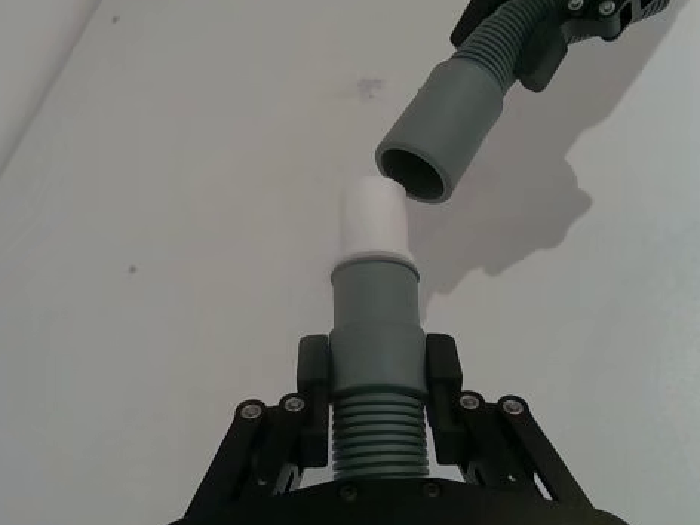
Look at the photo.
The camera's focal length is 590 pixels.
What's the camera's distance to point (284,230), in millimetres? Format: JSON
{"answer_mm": 323}
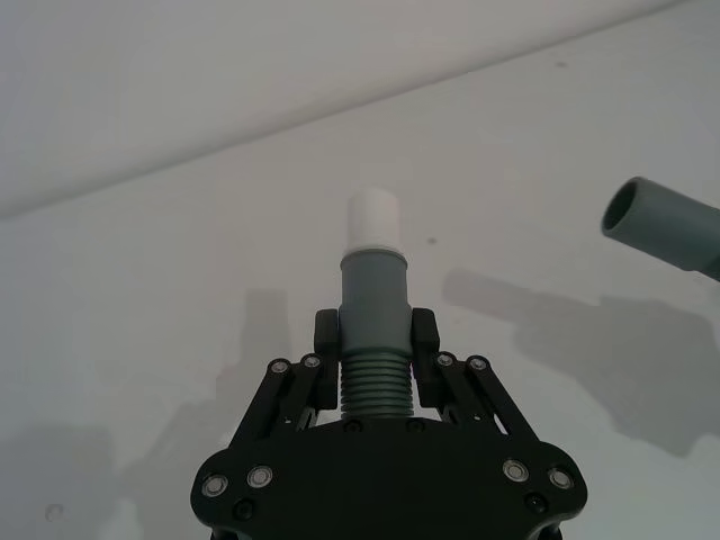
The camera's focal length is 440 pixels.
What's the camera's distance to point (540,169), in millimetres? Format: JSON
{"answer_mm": 321}
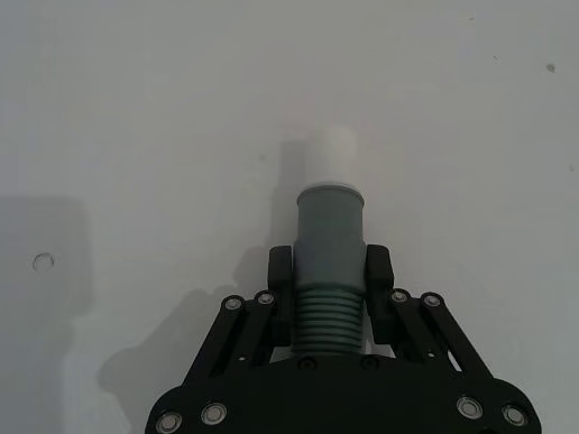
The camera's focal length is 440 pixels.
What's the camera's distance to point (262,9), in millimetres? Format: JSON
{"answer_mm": 197}
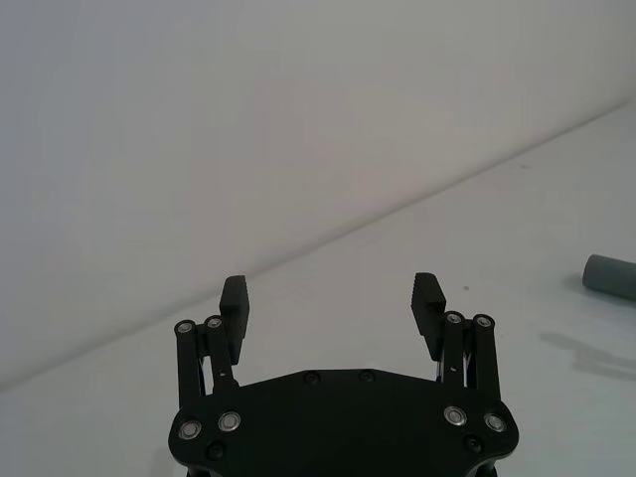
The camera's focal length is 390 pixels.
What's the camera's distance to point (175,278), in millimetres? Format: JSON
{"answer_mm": 371}
